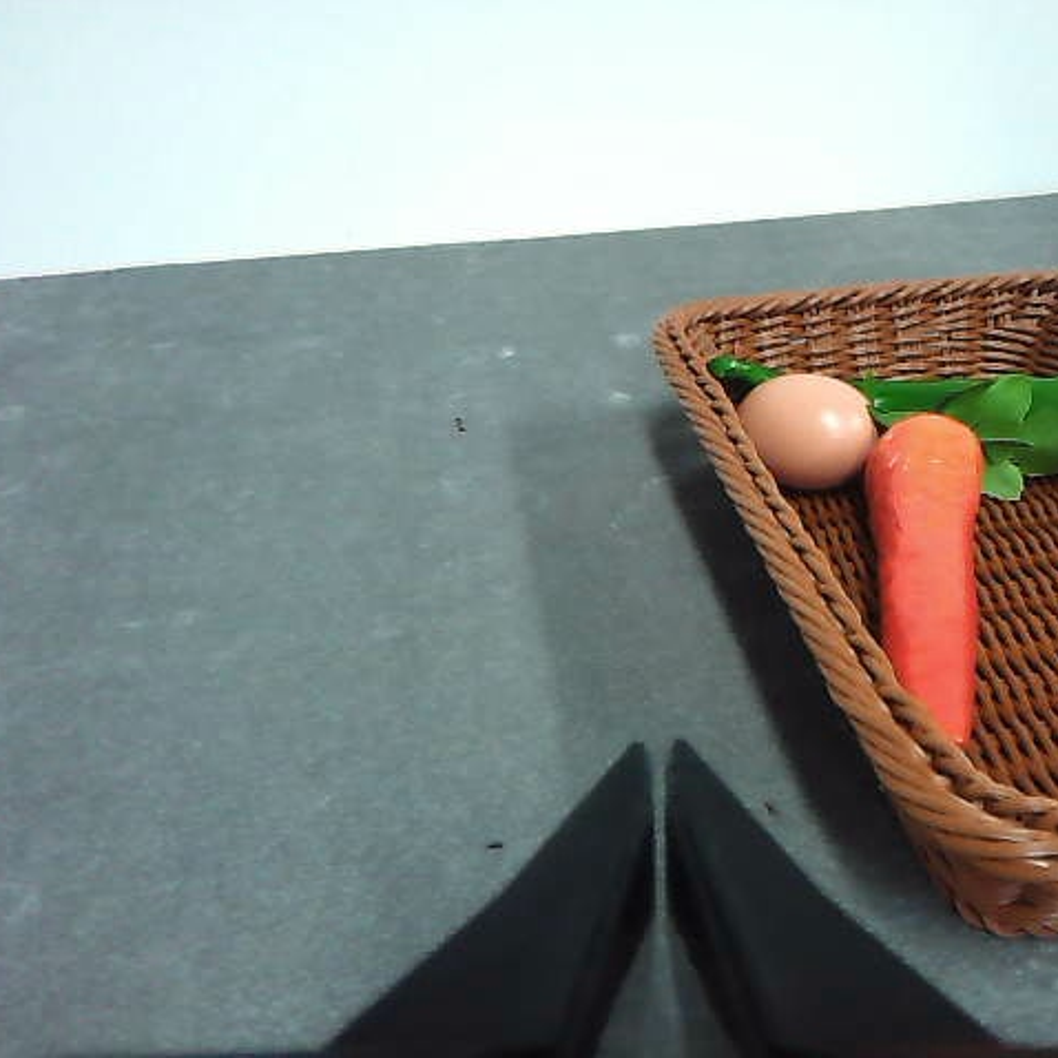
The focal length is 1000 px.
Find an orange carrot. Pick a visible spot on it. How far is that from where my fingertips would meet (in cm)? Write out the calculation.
Where the fingertips would meet: at (668, 769), depth ≈ 12.3 cm
Orange carrot: at (930, 567), depth ≈ 29.7 cm
Ahead = object depth − fingertip depth = 29.7 − 12.3 = 17.4 cm
Right of the fingertips ≈ 7.9 cm
Down from the fingertips ≈ -1.8 cm
Distance = √(ahead² + right² + down²) = √(17.4² + 7.9² + (-1.8)²) = 19.2 cm
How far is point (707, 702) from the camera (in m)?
0.311
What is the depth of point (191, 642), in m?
0.339
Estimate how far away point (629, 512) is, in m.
0.407
